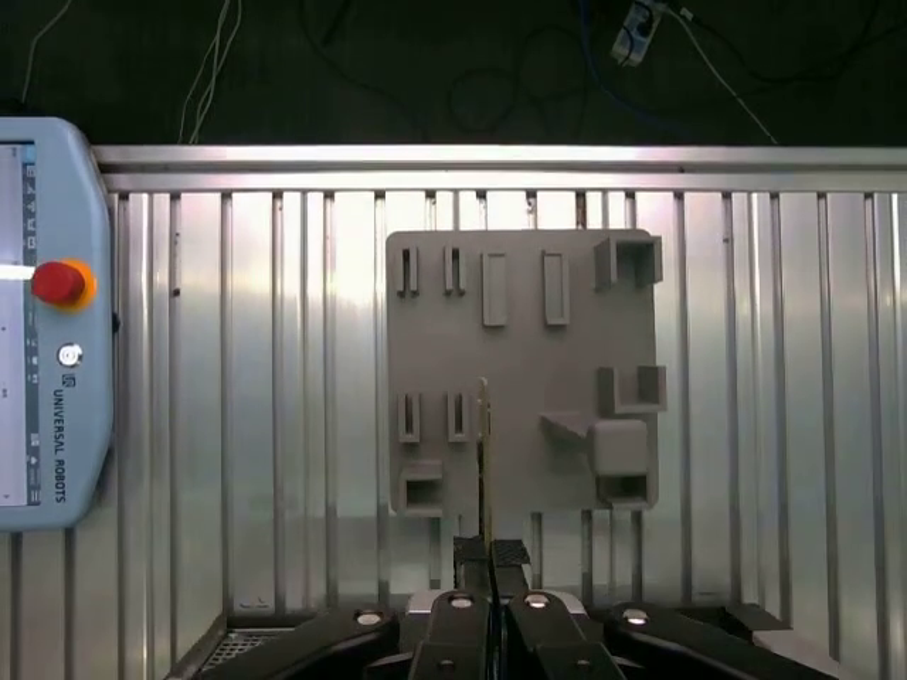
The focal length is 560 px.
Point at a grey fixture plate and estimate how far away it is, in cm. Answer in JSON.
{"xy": [519, 369], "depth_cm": 43.2}
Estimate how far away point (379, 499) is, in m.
0.43
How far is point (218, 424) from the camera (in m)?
0.43
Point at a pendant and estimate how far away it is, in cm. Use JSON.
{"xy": [44, 325], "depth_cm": 39.4}
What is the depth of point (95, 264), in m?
0.40
